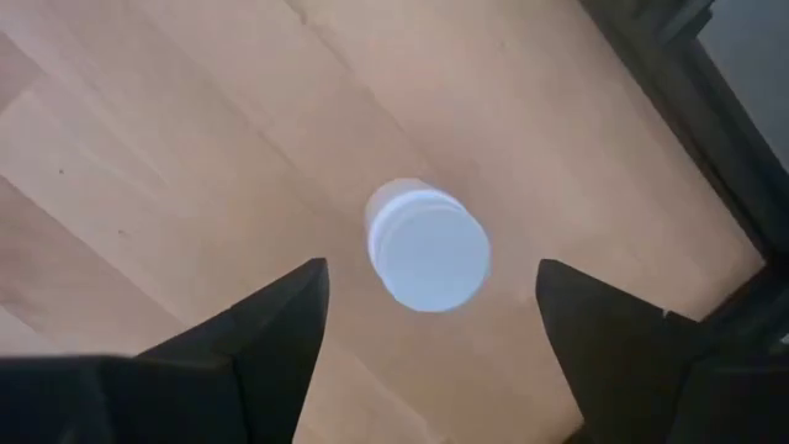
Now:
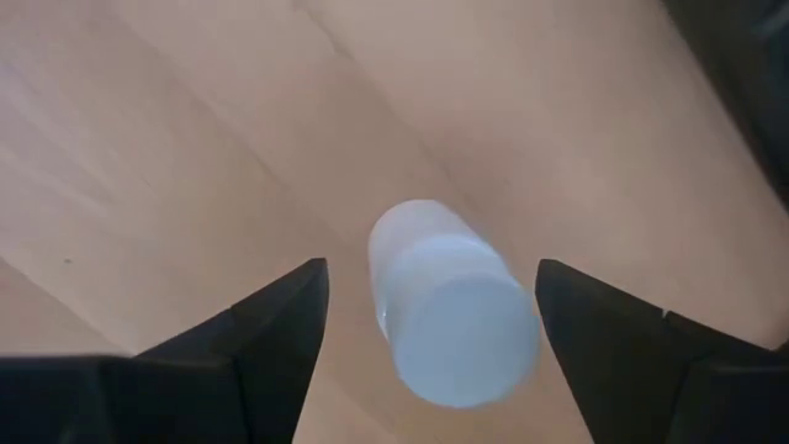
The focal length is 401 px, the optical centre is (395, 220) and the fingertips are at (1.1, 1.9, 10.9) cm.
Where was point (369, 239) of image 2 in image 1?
[365, 211]
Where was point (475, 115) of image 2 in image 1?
[447, 112]
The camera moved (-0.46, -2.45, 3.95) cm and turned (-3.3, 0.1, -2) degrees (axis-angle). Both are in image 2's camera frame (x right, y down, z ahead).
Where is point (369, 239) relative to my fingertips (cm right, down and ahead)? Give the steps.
In image 1: (365, 211)
Lens distortion: small
Corrected for the turn = (365, 211) rotated by (3.3, -0.1, 2) degrees = (365, 187)
Shift in y = 187 - 239 = -52 px
Pixels from centre = 187 - 220 = -33 px
Depth = (focal length × move down - pixels from centre × move ahead) / shift = (401 × (-2.45) - (-33) × 3.95) / (-52) = (-982.45 - (-130.35)) / (-52) = -852.1 / (-52) = 16.4 cm
Right of the camera = (x - centre x) × depth / focal length = (369 - 395) × 16.4 / 401 = -1.1 cm
Down from the camera = (y - centre y) × depth / focal length = (239 - 220) × 16.4 / 401 = 0.8 cm
From the fingertips = (right, down, depth) - fingertips = (-1.1, 0.8, 16.4) - (1.1, 1.9, 10.9) = (-2.2, -1.1, 5.5) cm
Between the fingers? no
